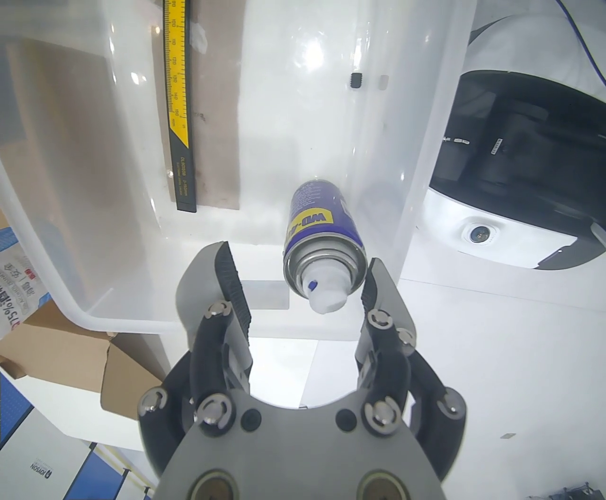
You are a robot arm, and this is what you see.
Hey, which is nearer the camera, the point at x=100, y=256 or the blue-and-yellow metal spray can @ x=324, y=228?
the blue-and-yellow metal spray can @ x=324, y=228
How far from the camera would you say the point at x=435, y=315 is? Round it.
around 117 centimetres
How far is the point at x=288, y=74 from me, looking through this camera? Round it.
around 15 centimetres
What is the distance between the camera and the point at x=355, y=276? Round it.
around 12 centimetres
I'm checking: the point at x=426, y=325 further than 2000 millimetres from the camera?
no
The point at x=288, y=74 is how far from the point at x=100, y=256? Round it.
around 19 centimetres
